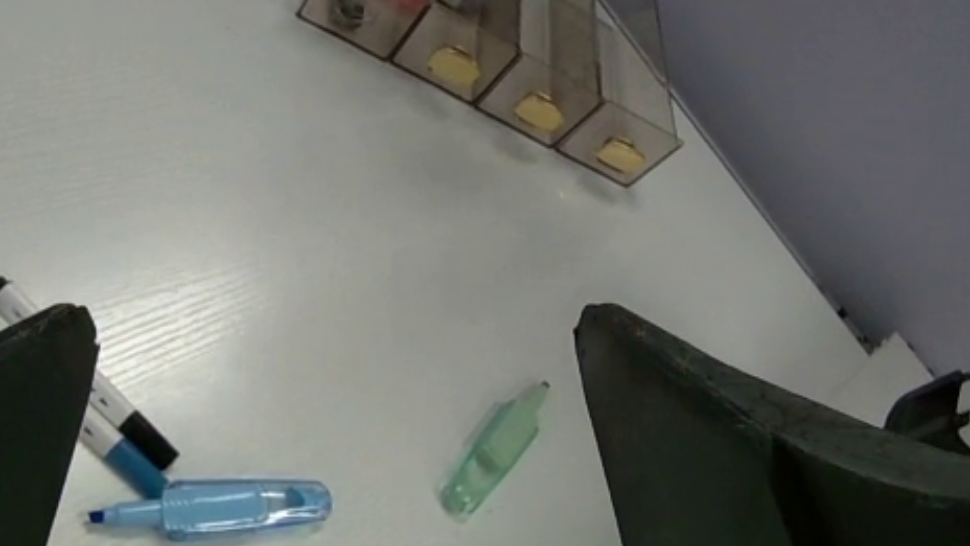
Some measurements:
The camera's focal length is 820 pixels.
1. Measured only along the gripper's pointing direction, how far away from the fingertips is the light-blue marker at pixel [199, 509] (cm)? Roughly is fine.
Around 6 centimeters forward.
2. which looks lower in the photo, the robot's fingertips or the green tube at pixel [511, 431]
In the photo, the green tube at pixel [511, 431] appears lower than the robot's fingertips.
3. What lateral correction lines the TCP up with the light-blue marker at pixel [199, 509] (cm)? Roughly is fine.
7 centimeters to the left to line up with the light-blue marker at pixel [199, 509].
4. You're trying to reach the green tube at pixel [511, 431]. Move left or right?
My answer: right.
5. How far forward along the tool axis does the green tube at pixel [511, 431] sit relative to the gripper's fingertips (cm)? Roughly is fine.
Something like 13 centimeters.
